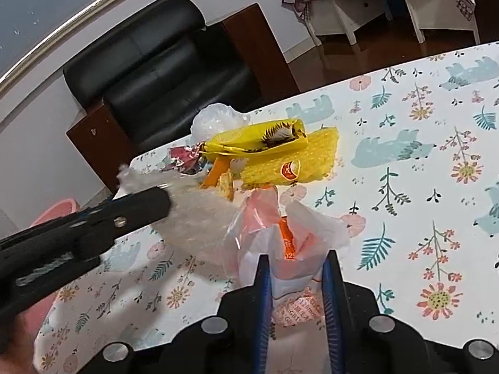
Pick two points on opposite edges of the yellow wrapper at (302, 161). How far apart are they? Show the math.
Physical span ≈ 8.6 cm
Edges: (242, 187), (336, 147)
Span in the image = √((336 − 242)² + (187 − 147)²) = 102 px
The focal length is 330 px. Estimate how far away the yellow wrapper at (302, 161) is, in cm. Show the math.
Distance = focal length × physical span ÷ span in the image = 330 × 8.6 ÷ 102 = 27.8 cm
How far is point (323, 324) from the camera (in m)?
0.16
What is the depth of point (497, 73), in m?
0.25
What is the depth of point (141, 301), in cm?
23.3
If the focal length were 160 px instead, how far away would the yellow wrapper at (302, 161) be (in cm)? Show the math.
Distance = focal length × physical span ÷ span in the image = 160 × 8.6 ÷ 102 = 13.5 cm
